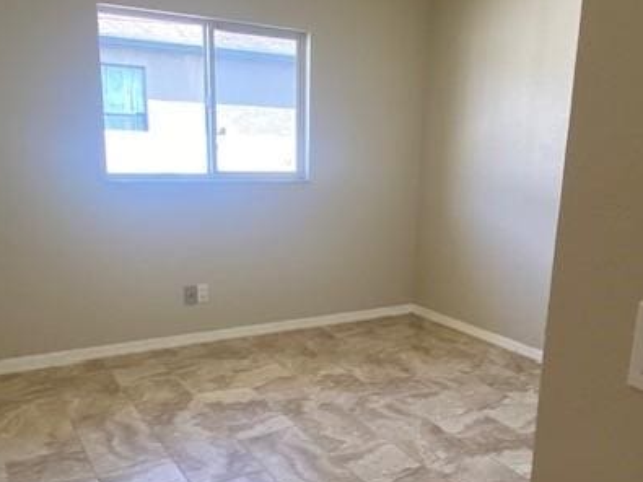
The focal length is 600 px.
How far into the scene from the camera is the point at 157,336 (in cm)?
397

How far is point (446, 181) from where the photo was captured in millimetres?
4575

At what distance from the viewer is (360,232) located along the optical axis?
4618 millimetres

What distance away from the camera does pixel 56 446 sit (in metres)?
2.65

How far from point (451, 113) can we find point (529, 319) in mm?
1641

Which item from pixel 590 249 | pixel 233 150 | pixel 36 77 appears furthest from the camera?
pixel 233 150

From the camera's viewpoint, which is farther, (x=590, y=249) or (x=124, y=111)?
(x=124, y=111)

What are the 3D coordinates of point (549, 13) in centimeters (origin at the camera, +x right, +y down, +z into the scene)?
(139, -137, 369)

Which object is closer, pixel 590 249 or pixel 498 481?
pixel 590 249

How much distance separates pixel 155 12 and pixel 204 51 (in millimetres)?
358

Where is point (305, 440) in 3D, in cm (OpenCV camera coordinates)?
(-7, 93, 272)

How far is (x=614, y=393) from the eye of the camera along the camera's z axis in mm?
743

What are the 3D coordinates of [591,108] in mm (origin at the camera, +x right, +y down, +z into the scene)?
(342, -166, 754)

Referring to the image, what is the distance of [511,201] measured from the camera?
403 cm

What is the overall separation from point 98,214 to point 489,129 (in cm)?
262

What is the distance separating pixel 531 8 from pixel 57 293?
3.39 m

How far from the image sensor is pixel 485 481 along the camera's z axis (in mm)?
2353

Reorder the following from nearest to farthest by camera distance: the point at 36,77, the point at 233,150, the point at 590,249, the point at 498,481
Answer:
the point at 590,249 < the point at 498,481 < the point at 36,77 < the point at 233,150

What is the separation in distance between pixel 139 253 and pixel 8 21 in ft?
4.60

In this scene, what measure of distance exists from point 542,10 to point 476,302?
197 cm

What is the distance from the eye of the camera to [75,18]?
3.50m

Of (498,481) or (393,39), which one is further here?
(393,39)

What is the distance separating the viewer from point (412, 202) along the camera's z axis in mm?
4819
